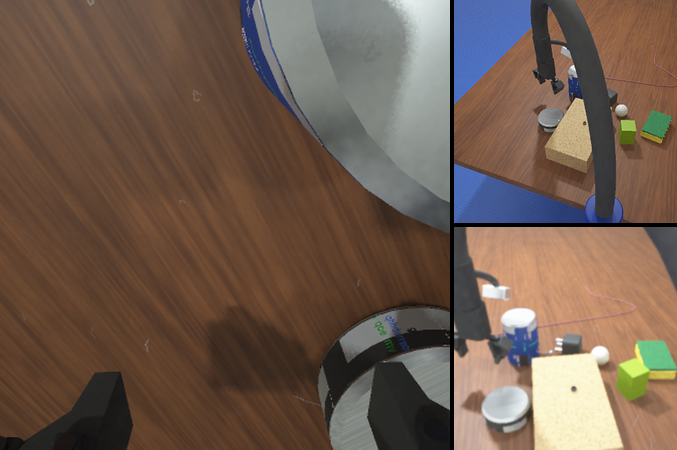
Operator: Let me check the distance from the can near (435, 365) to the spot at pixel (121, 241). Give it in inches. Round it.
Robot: Roughly 5 inches
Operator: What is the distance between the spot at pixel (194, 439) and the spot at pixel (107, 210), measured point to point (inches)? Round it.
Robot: Roughly 6 inches
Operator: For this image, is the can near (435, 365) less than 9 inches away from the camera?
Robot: Yes
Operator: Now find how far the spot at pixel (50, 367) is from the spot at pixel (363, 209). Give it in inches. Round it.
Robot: Roughly 7 inches
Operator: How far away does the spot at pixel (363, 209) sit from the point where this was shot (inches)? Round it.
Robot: Roughly 6 inches
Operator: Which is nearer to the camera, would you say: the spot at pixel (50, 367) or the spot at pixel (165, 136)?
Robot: The spot at pixel (165, 136)
